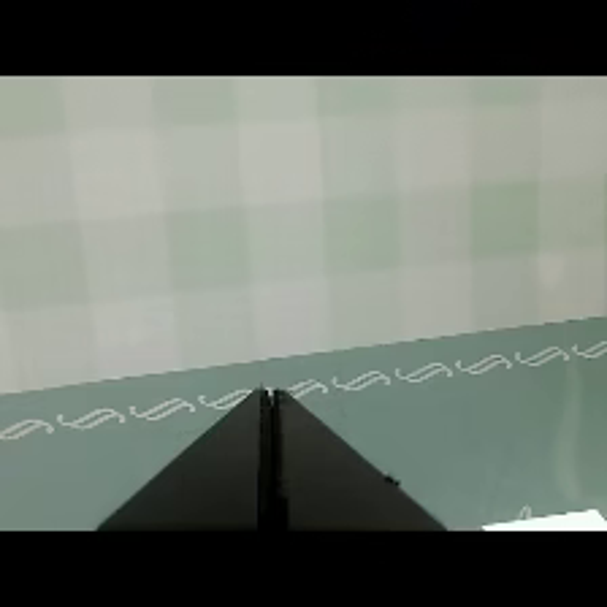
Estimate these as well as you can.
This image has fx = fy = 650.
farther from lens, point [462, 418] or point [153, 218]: point [462, 418]
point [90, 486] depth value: 33.1 cm
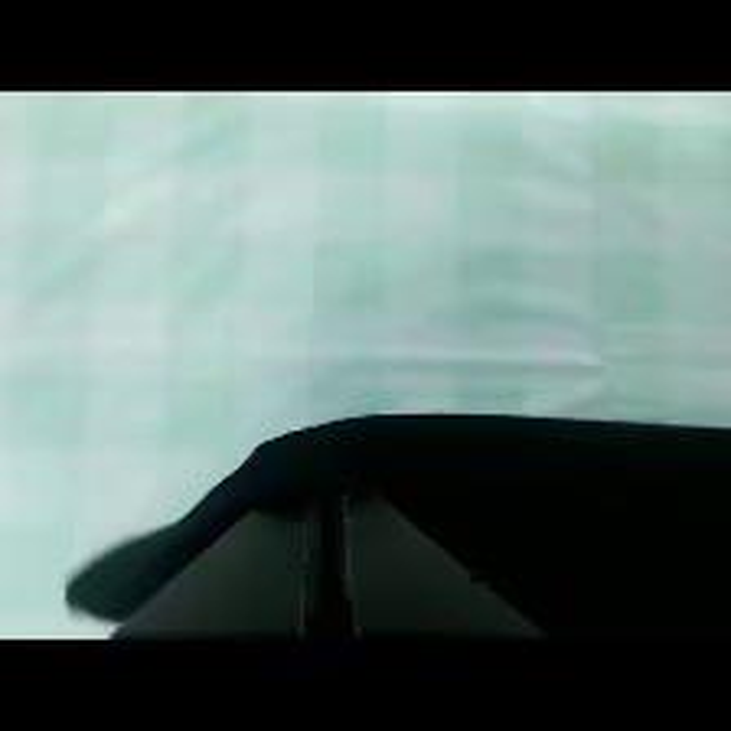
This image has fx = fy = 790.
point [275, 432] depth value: 40.7 cm
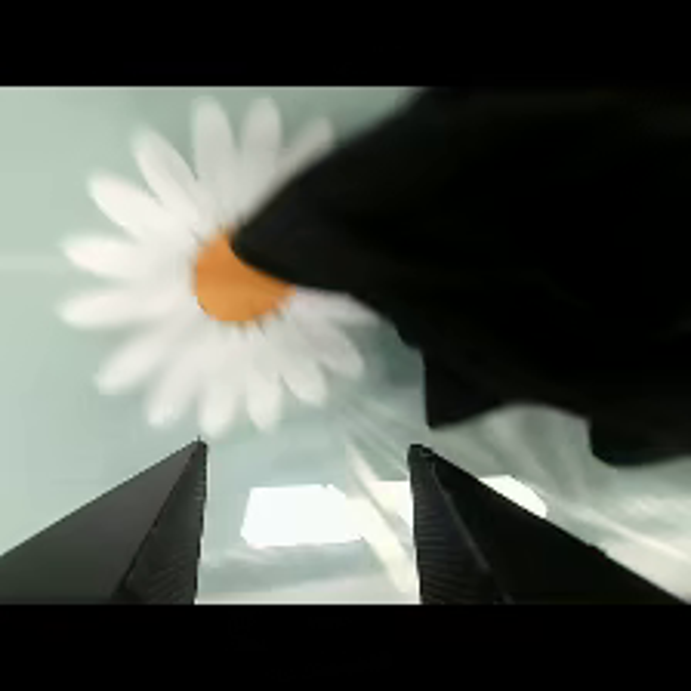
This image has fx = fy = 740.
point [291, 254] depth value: 23.9 cm
